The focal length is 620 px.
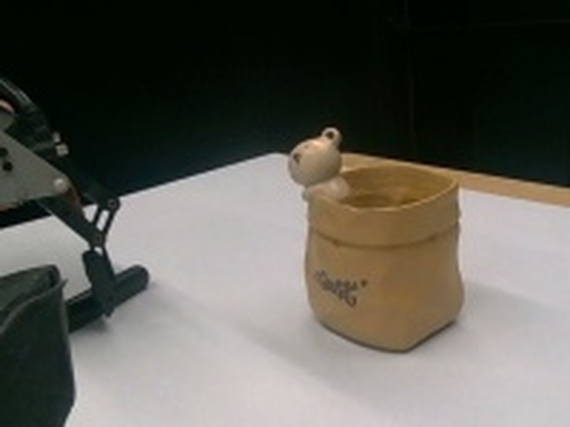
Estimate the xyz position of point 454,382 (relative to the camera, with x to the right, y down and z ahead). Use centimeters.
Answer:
(7.7, 7.7, 27.5)

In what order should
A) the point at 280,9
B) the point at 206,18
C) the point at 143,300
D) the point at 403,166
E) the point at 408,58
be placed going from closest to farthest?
the point at 403,166, the point at 143,300, the point at 206,18, the point at 280,9, the point at 408,58

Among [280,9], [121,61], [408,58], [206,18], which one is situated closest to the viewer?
[121,61]

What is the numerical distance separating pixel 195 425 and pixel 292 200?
328 millimetres

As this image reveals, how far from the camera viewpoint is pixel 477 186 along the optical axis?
0.60 meters

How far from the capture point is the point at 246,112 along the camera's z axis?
4.723ft

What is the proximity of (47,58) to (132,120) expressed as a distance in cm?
19.8

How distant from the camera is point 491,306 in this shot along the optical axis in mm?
338

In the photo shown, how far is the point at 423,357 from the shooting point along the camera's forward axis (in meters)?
0.30

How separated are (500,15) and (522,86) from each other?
192mm

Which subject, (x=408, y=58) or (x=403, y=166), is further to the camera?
(x=408, y=58)

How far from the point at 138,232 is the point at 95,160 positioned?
0.74 meters

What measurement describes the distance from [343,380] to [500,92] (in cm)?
150.7

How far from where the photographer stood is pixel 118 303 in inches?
15.71

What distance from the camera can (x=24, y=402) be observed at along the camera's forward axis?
0.249 feet

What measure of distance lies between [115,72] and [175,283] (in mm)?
890

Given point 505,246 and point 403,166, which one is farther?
point 505,246

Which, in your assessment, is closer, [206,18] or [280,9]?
[206,18]

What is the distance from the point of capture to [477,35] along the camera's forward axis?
1.37m

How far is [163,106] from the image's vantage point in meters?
1.30

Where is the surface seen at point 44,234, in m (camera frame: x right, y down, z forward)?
(-0.216, 0.020, 0.565)

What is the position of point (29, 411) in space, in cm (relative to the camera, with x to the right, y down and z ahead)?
(-3.2, 2.5, 7.7)

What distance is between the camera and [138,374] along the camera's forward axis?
1.042ft
